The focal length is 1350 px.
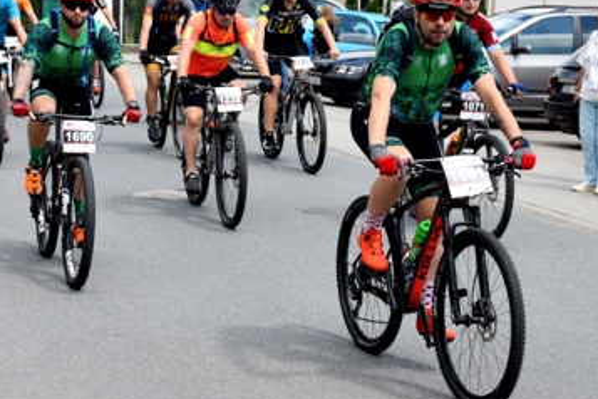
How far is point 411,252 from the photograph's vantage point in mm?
6290

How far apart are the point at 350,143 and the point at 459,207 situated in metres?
11.4

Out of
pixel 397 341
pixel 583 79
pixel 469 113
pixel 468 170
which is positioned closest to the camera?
pixel 468 170

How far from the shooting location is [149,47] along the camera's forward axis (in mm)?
15317

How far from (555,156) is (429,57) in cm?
1070

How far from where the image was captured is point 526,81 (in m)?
20.4

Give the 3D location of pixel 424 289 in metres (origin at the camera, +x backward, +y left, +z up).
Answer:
(-6.10, -0.57, -0.41)

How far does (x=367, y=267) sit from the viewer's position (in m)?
6.56

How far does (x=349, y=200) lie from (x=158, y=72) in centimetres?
422

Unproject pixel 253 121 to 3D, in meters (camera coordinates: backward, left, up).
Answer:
(-20.28, 0.68, 1.17)

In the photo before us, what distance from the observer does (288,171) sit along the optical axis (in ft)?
46.4

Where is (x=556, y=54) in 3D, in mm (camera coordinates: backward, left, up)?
(-20760, -3977, 2233)

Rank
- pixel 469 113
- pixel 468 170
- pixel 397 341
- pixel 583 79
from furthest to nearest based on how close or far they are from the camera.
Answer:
pixel 583 79 → pixel 469 113 → pixel 397 341 → pixel 468 170

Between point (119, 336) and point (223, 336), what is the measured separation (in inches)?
21.4

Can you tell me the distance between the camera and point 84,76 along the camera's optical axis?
9.01 m

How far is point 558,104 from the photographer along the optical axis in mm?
17876

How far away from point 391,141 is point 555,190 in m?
7.39

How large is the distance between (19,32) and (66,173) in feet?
21.2

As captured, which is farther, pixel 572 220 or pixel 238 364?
pixel 572 220

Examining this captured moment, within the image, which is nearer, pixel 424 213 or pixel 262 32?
pixel 424 213

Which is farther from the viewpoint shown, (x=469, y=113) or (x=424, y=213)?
(x=469, y=113)

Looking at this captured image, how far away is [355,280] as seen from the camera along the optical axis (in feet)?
22.4

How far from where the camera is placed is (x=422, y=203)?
6.34 metres
